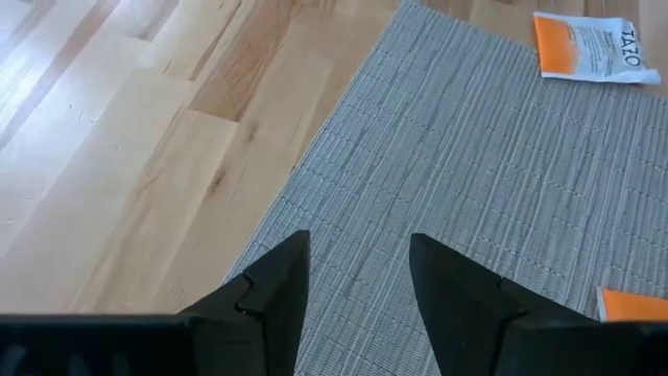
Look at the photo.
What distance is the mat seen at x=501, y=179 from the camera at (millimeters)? About 213 millimeters.
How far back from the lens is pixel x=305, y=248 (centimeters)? About 9.2 centimeters.
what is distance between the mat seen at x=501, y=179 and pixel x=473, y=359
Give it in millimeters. About 168 millimeters.
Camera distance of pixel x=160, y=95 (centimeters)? About 23.0 centimeters.
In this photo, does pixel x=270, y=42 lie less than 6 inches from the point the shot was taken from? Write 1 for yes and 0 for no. 0
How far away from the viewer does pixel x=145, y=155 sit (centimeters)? About 21.3 centimeters.
